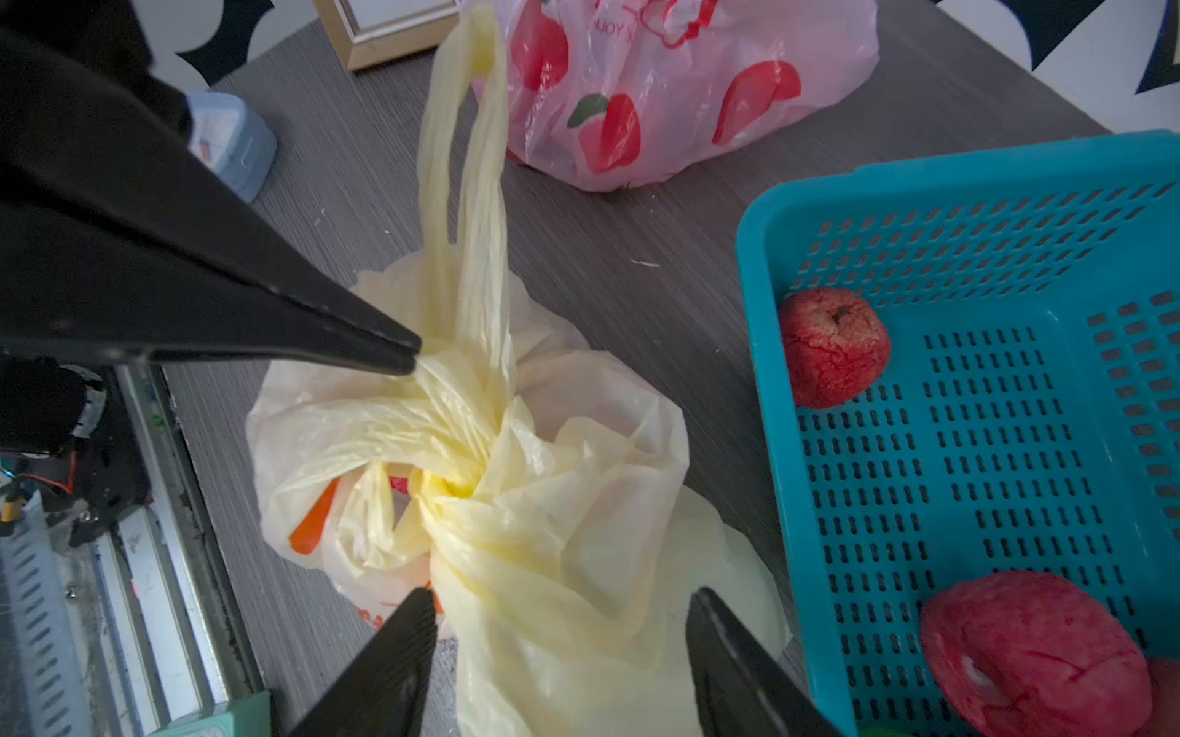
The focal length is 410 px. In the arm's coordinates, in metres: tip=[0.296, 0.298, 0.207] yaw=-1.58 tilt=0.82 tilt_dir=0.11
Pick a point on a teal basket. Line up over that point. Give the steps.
Teal basket: pixel (1002, 459)
Where the gripper would land: (607, 560)
Gap right in the image ≈ 0.240 m
Gap up in the image ≈ 0.058 m
Image right, in the arm's axes = (cos(yaw), sin(yaw)) = (cos(-1.58), sin(-1.58)) = (-0.009, -1.000)
Image up, in the arm's axes = (-sin(yaw), cos(yaw)) = (1.000, -0.009)
Move = gap right × image right + gap up × image up = 0.240 × (-0.009, -1.000) + 0.058 × (1.000, -0.009) = (0.056, -0.241) m
Target = tip + move = (0.296, 0.298) + (0.056, -0.241) = (0.352, 0.057) m
Length of the move = √(0.056² + (-0.241)²) = 0.247 m
Already lined up (within 0.02 m)? 0.247 ≥ 0.02, so no
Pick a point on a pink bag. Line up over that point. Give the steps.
Pink bag: pixel (645, 85)
Where the gripper would land: (607, 560)
Gap right in the image ≈ 0.032 m
Gap up in the image ≈ 0.252 m
Image right, in the arm's axes = (cos(yaw), sin(yaw)) = (cos(-1.58), sin(-1.58)) = (-0.009, -1.000)
Image up, in the arm's axes = (-sin(yaw), cos(yaw)) = (1.000, -0.009)
Move = gap right × image right + gap up × image up = 0.032 × (-0.009, -1.000) + 0.252 × (1.000, -0.009) = (0.252, -0.034) m
Target = tip + move = (0.296, 0.298) + (0.252, -0.034) = (0.548, 0.264) m
Length of the move = √(0.252² + (-0.034)²) = 0.254 m
Already lined up (within 0.02 m)? 0.254 ≥ 0.02, so no
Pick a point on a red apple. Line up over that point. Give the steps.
Red apple: pixel (837, 346)
Where the gripper would land: (607, 560)
Gap right in the image ≈ 0.129 m
Gap up in the image ≈ 0.105 m
Image right, in the arm's axes = (cos(yaw), sin(yaw)) = (cos(-1.58), sin(-1.58)) = (-0.009, -1.000)
Image up, in the arm's axes = (-sin(yaw), cos(yaw)) = (1.000, -0.009)
Move = gap right × image right + gap up × image up = 0.129 × (-0.009, -1.000) + 0.105 × (1.000, -0.009) = (0.104, -0.130) m
Target = tip + move = (0.296, 0.298) + (0.104, -0.130) = (0.400, 0.168) m
Length of the move = √(0.104² + (-0.130)²) = 0.166 m
Already lined up (within 0.02 m)? 0.166 ≥ 0.02, so no
